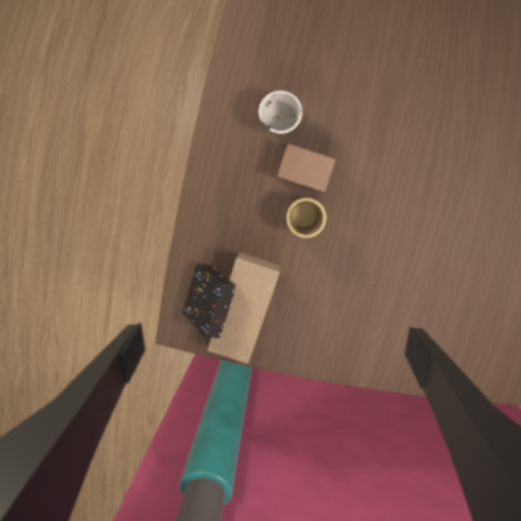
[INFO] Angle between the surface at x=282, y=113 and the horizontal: 0 deg
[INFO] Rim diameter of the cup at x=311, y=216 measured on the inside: 4 centimeters
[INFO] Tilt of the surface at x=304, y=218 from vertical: 88 deg
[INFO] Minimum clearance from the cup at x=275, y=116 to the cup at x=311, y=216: 8 centimeters
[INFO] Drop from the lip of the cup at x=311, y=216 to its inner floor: 4 centimeters
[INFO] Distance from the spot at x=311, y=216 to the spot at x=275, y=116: 14 centimeters
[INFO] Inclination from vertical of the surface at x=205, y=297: 39 deg
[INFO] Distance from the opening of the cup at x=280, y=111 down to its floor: 4 centimeters
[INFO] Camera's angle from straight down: 11 deg
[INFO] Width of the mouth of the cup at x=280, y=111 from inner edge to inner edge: 5 centimeters
